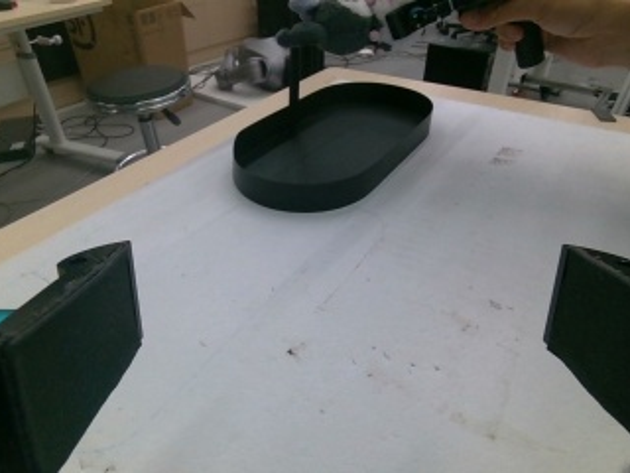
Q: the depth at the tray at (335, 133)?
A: 20.6 in
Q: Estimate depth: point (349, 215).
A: 15.2 in
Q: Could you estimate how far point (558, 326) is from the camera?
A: 3.6 in
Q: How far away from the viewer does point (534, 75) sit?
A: 94.5 in
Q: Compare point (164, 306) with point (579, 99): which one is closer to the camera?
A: Point (164, 306)
